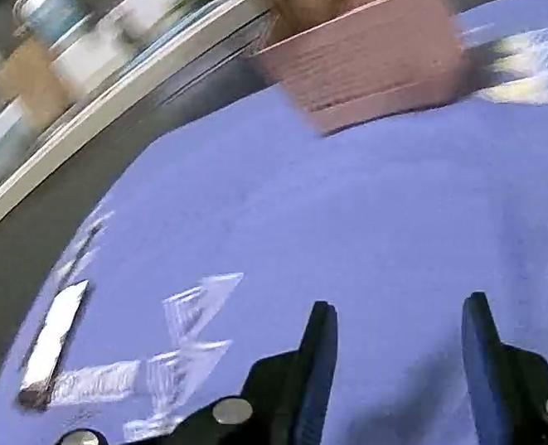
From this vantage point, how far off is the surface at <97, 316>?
21.0 in
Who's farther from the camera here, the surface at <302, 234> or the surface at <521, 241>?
the surface at <302, 234>
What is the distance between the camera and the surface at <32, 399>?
20.4 in
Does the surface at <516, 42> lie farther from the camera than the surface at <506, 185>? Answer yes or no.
yes
